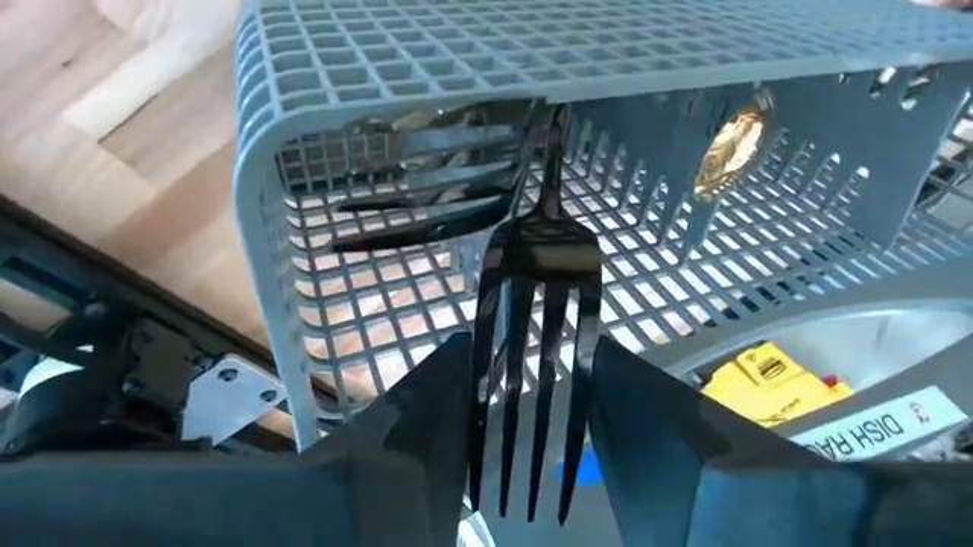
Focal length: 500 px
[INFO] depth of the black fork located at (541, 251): 9.7 cm.
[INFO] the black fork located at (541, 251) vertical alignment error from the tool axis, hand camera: Up: 2.5 cm.
